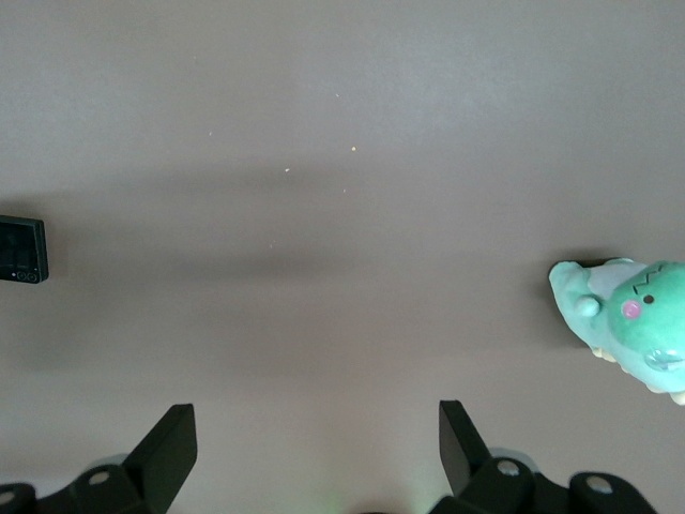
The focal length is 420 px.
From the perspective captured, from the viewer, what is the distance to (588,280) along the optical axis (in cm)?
45.9

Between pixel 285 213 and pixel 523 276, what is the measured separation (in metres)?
0.310

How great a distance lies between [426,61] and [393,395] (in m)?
0.430

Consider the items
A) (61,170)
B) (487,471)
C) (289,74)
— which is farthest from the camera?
(61,170)

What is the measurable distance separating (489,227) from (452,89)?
0.549ft

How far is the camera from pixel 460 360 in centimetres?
56.2

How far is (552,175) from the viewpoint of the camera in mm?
483

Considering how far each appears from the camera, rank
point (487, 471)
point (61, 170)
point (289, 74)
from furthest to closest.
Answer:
point (61, 170)
point (289, 74)
point (487, 471)

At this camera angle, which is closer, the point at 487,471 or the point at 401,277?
the point at 487,471

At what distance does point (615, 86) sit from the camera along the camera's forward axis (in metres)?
0.451

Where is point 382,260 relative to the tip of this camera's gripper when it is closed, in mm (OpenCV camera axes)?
(58, -57, 359)

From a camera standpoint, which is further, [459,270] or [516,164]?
[459,270]

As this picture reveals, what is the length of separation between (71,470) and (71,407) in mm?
123

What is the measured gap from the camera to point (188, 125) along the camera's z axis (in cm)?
48.2

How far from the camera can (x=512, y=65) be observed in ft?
1.473

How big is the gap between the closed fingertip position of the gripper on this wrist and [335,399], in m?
0.448

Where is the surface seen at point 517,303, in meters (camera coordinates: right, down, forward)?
(0.223, 0.058, 0.534)

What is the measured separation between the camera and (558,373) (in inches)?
22.14

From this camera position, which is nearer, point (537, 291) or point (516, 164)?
point (516, 164)

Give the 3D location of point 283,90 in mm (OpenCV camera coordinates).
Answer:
(-70, -190, 466)

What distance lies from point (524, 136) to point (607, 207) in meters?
0.135

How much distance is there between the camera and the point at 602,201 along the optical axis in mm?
489

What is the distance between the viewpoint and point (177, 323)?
22.11 inches

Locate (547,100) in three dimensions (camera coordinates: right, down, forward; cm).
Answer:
(22.6, -17.7, 45.8)

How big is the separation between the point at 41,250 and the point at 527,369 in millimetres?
660

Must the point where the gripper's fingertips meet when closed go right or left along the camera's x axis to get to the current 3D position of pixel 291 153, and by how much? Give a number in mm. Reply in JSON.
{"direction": "left", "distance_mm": 52}

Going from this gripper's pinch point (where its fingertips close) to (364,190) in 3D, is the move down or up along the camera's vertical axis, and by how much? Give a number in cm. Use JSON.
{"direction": "up", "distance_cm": 14.2}
